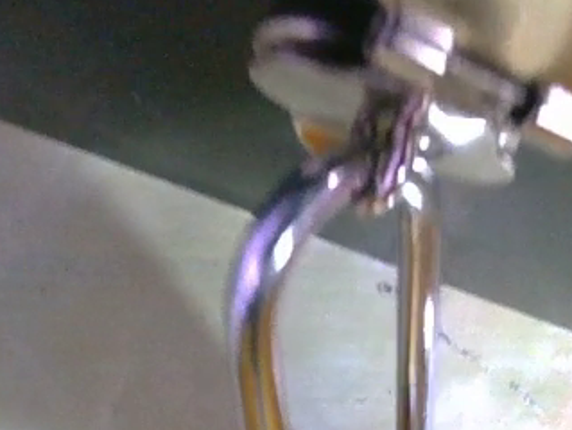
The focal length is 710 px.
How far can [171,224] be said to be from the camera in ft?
0.352

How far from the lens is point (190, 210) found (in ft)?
0.356

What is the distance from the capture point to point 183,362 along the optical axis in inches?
4.11

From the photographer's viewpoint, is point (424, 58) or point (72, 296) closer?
point (424, 58)

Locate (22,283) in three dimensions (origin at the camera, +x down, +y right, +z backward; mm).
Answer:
(10, -36, -100)

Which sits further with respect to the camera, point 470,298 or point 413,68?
point 470,298

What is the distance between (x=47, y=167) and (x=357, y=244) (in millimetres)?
47

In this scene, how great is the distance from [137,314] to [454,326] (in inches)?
2.10

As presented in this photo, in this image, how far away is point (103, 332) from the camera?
0.334ft

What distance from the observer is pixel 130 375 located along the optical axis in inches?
4.01

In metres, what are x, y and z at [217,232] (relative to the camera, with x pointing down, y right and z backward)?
(0.003, -0.010, -0.109)

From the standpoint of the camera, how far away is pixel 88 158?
0.345 ft

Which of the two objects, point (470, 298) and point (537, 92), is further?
point (470, 298)

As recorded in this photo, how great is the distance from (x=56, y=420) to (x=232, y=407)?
0.081 feet

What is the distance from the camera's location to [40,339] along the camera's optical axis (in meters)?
0.099

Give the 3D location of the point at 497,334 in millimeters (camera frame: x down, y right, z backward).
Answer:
(21, 38, -122)

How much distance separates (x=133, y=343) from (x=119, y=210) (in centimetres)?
1.9

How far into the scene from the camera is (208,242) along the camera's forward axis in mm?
109

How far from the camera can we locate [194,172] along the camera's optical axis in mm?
102

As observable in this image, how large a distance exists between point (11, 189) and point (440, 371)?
0.072m
